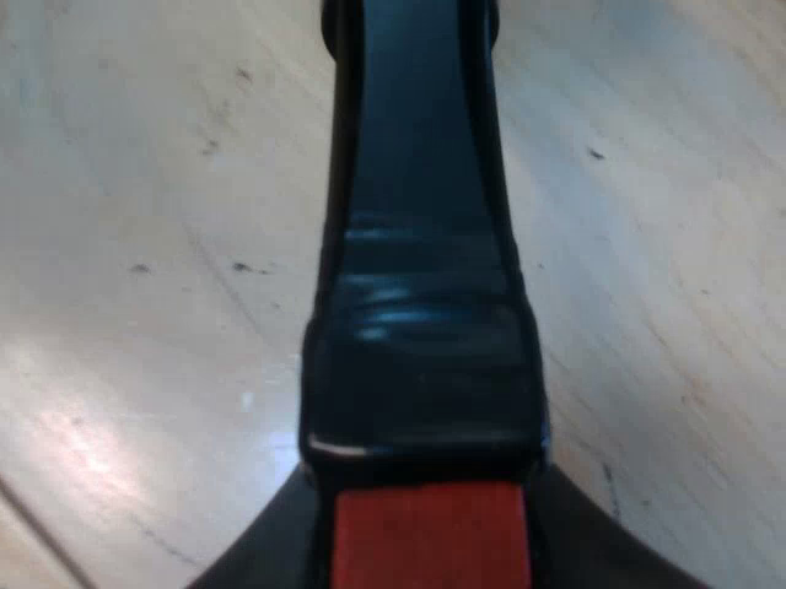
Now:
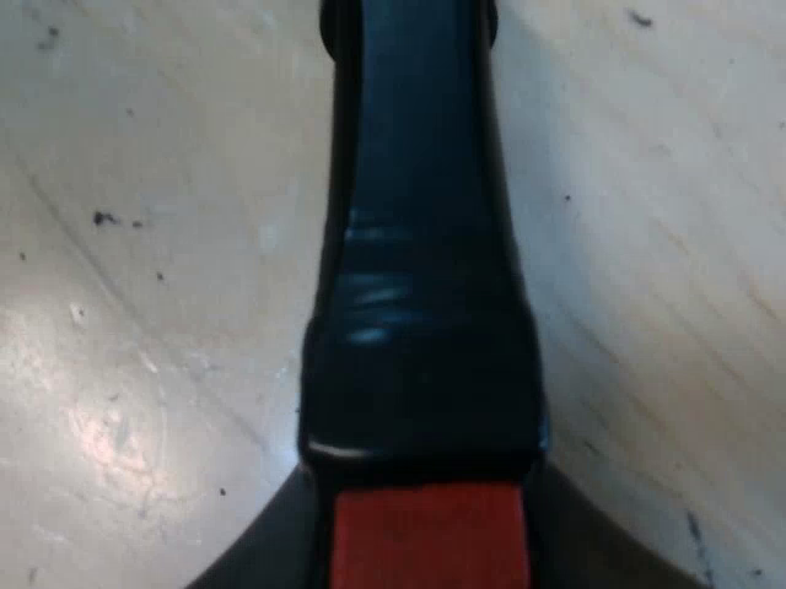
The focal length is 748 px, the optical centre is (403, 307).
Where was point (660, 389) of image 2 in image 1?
[589, 387]
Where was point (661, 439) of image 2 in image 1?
[589, 418]
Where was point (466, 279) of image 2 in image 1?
moved
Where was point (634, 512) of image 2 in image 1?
[571, 463]
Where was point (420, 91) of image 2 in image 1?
moved
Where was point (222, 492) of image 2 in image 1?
hidden
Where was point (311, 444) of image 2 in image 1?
on the gripper
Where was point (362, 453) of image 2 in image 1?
moved
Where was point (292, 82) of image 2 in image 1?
hidden
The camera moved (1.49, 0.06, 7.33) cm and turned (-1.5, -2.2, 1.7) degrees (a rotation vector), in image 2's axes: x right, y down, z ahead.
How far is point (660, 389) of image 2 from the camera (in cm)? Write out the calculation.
In image 1: (589, 387)
Lens distortion: small
With the camera's turn undone = (589, 387) rotated by (1.5, 2.2, -1.7) degrees = (621, 362)
Shift in x = 621 - 660 = -39 px
Pixels from centre = 621 - 403 = 218 px
Depth = (focal length * move right - pixels from centre * move ahead) / shift = (748 * 1.49 - 218 * 7.33) / (-39) = (1114.52 - 1597.94) / (-39) = -483.42 / (-39) = 12.4 cm
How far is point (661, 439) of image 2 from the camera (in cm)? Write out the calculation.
In image 1: (589, 418)
Lens distortion: small
With the camera's turn undone = (589, 418) rotated by (1.5, 2.2, -1.7) degrees = (622, 393)
Shift in y = 393 - 439 = -46 px
Pixels from centre = 393 - 307 = 86 px
Depth = (focal length * move down - pixels from centre * move ahead) / shift = (748 * 0.06 - 86 * 7.33) / (-46) = (44.88 - 630.38) / (-46) = -585.5 / (-46) = 12.7 cm
